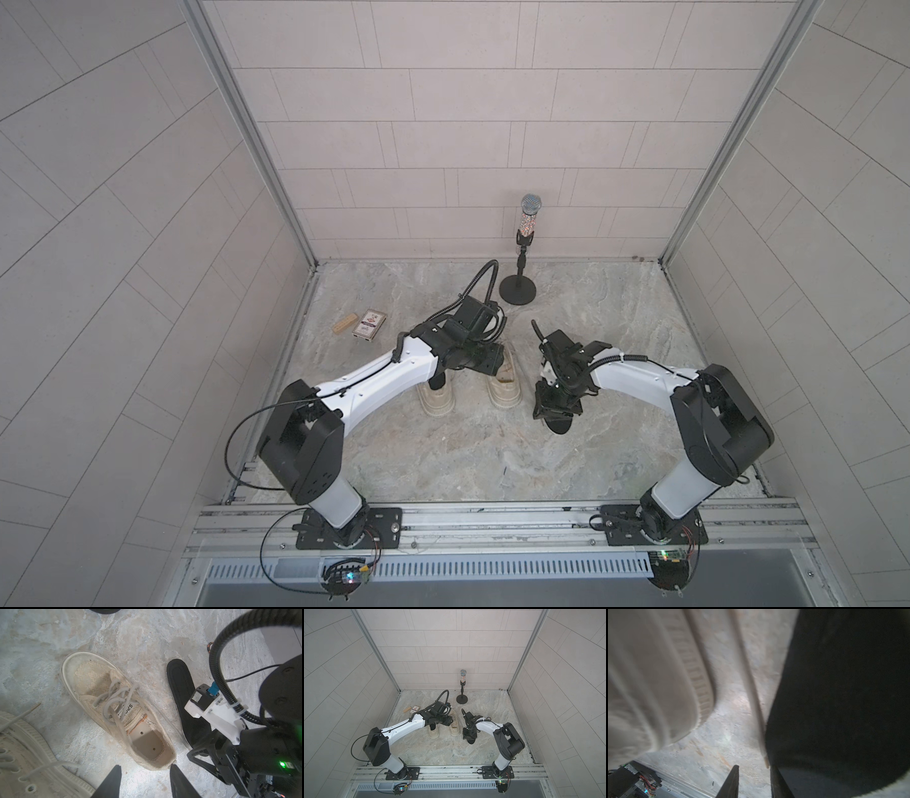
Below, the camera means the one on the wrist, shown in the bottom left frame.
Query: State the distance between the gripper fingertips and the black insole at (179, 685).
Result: Roughly 21.1 cm.
